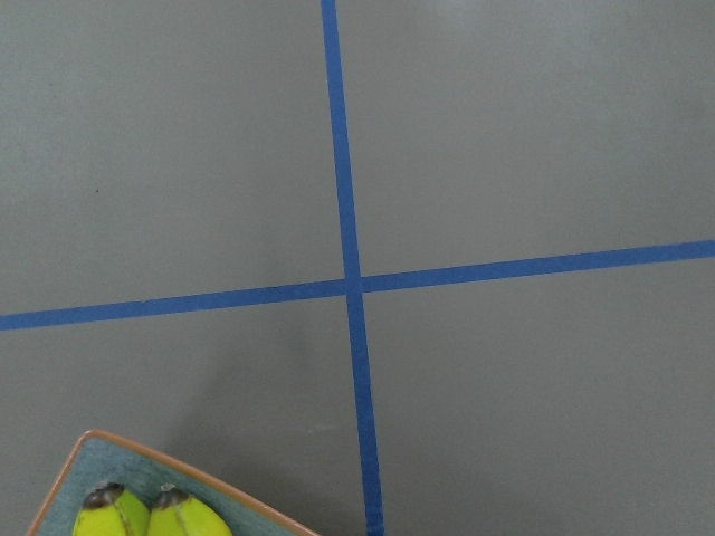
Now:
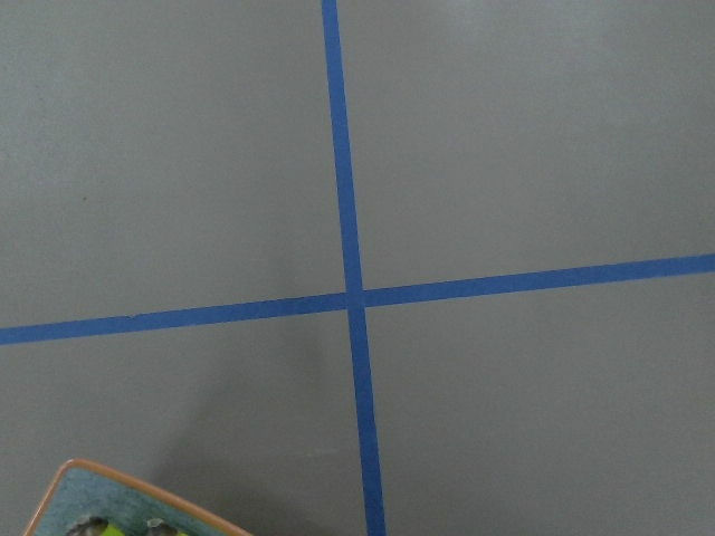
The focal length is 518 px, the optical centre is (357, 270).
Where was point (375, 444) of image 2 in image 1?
[372, 421]
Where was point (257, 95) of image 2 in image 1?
[260, 92]
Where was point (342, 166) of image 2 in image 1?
[341, 160]
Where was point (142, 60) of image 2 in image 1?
[151, 59]
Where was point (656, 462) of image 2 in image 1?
[635, 437]
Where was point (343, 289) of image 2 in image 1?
[342, 276]
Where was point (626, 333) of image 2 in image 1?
[608, 316]
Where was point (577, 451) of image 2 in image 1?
[561, 427]
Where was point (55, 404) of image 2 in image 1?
[70, 385]
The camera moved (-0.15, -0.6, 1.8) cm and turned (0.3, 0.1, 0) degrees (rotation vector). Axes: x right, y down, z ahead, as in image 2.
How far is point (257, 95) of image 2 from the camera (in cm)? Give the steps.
Match in image 1: (260, 92)
Lens distortion: small
With the camera's turn undone = (260, 92) rotated by (-0.3, -0.1, 0) degrees = (259, 95)
Parallax in x = 259 − 257 = 2 px, too small to triangulate
Depth ≈ 33.3 cm
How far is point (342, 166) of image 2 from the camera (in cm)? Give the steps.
Match in image 1: (341, 160)
Lens distortion: small
With the camera's turn undone = (341, 160) rotated by (-0.3, -0.1, 0) degrees = (340, 163)
Parallax in y = 163 − 166 = -3 px, too small to triangulate
Depth ≈ 31.8 cm
